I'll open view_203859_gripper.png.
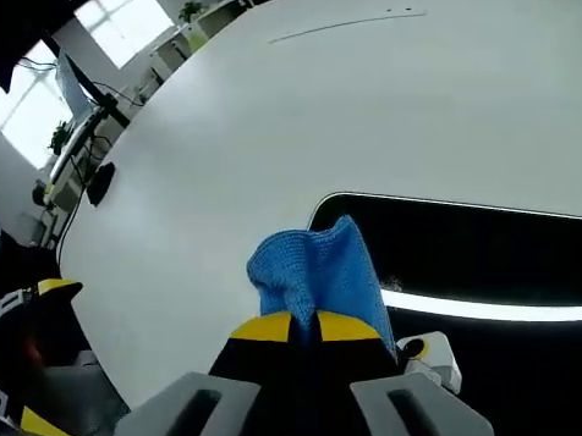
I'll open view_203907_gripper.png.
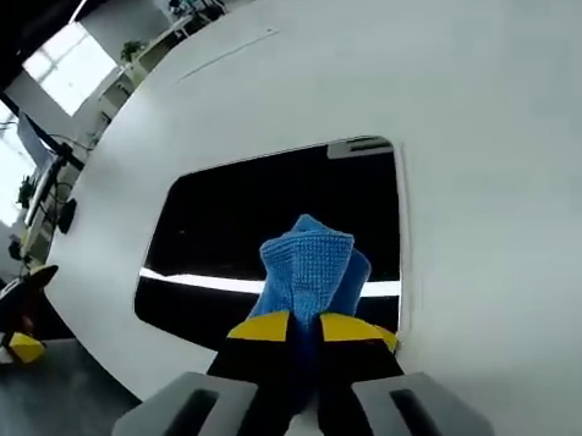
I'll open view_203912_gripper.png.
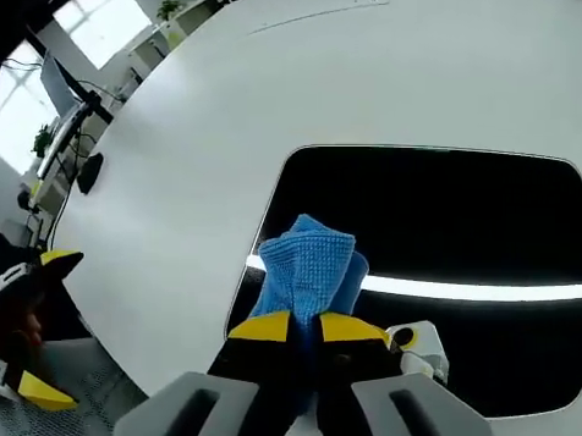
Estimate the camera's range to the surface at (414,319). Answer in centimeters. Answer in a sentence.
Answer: Along the camera's viewing axis, the surface at (414,319) is 11.5 cm out.
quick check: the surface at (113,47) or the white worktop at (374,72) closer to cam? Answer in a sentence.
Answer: Between the surface at (113,47) and the white worktop at (374,72), the one that comes first in depth is the white worktop at (374,72).
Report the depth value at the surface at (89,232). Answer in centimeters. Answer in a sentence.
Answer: The surface at (89,232) appears at a camera distance of 31.6 cm.
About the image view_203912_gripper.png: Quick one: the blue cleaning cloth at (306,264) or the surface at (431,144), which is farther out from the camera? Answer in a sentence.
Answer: In terms of distance to the camera, between the surface at (431,144) and the blue cleaning cloth at (306,264) the larger belongs to the surface at (431,144).
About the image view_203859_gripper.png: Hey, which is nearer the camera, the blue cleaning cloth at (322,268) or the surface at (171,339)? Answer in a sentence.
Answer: Measured from the camera, the closer of the blue cleaning cloth at (322,268) and the surface at (171,339) is the blue cleaning cloth at (322,268).
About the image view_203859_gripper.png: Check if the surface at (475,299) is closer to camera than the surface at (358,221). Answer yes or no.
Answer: yes
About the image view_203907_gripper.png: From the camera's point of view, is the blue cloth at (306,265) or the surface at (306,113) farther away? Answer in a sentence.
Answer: From the camera's viewpoint, the farther of the surface at (306,113) and the blue cloth at (306,265) is the surface at (306,113).
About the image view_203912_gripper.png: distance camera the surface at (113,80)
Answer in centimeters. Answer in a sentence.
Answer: The surface at (113,80) appears at a camera distance of 336.1 cm.
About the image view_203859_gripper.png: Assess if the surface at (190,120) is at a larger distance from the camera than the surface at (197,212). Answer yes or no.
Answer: yes
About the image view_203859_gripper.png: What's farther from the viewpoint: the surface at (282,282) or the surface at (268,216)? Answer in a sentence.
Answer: Looking at the surface at (282,282) and the surface at (268,216), the one further back is the surface at (268,216).
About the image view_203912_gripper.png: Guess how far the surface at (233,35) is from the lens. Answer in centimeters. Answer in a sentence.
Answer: The z-distance from the camera to the surface at (233,35) is 47.6 cm.
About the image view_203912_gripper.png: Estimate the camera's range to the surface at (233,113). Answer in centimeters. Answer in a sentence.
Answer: The distance from the camera to the surface at (233,113) is 28.1 cm.
